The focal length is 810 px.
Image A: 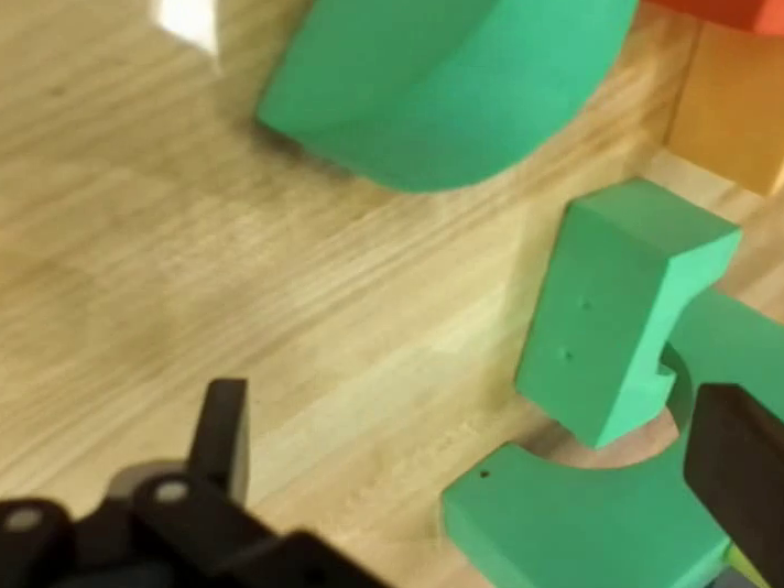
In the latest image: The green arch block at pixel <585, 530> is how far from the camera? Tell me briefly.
Somewhere near 27.7 centimeters.
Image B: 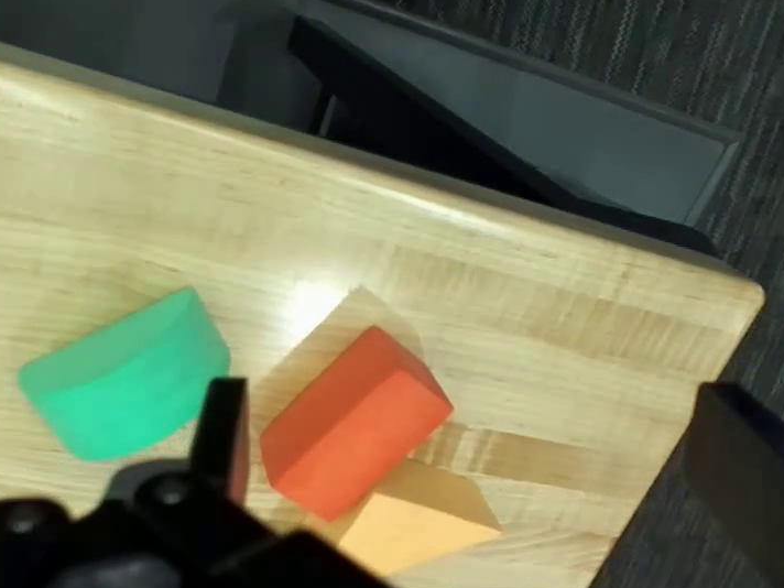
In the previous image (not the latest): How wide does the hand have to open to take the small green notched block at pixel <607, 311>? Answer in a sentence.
I'd estimate 4.1 centimeters.
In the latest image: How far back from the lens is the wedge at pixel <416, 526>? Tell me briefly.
Maybe 36.1 centimeters.
